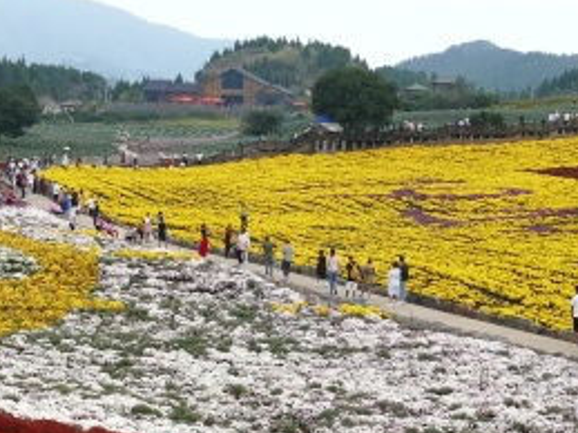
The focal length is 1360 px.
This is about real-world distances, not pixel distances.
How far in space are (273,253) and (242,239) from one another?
1.37 metres

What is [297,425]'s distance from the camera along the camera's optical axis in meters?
25.2

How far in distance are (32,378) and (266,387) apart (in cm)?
476

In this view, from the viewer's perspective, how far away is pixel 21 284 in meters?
39.4

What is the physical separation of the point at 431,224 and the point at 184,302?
25211mm

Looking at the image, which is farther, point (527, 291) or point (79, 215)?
point (79, 215)

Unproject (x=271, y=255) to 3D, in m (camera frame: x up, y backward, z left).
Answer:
(-1.27, -44.45, 0.57)

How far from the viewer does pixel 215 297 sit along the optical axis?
4004 cm

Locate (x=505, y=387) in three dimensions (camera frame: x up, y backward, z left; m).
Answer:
(-3.65, -28.91, -4.62)

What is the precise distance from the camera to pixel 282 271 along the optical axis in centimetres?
4676

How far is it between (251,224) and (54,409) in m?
35.7

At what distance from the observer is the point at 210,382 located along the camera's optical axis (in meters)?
28.5

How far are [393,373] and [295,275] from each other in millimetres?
16266

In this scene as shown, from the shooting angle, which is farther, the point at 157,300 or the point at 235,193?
the point at 235,193

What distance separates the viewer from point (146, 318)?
120 feet

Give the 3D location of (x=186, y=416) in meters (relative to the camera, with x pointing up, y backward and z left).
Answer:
(-3.70, -25.39, 1.89)

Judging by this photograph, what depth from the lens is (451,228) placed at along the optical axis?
59824mm

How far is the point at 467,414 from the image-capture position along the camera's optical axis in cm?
2638

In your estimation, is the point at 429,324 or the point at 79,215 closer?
the point at 429,324

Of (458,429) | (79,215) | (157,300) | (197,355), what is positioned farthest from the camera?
(79,215)

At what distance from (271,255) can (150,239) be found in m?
9.60

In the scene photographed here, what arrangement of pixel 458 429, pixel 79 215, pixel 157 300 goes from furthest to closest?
pixel 79 215
pixel 157 300
pixel 458 429

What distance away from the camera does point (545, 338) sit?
3563 cm
